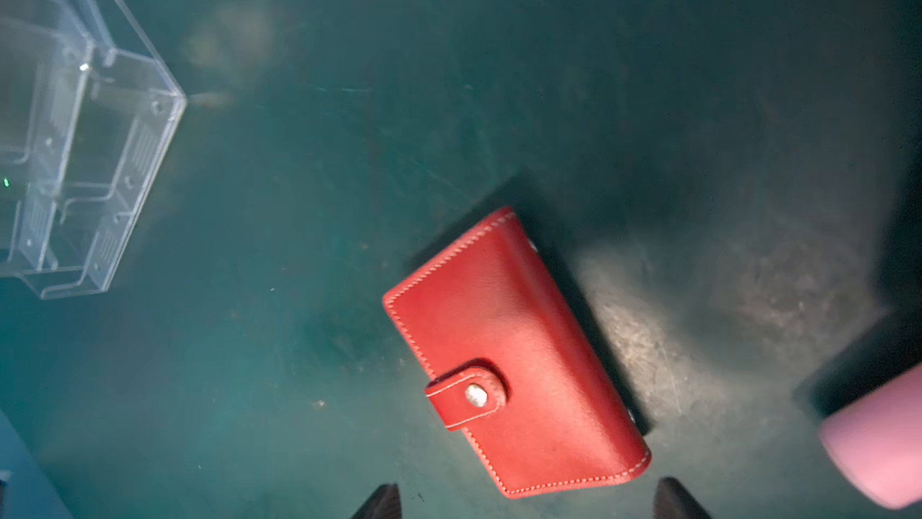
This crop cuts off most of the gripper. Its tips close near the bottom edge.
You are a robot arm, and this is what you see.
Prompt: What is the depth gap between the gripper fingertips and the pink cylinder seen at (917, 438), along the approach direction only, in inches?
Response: 0.4 inches.

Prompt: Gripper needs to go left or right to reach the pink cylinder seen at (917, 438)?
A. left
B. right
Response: B

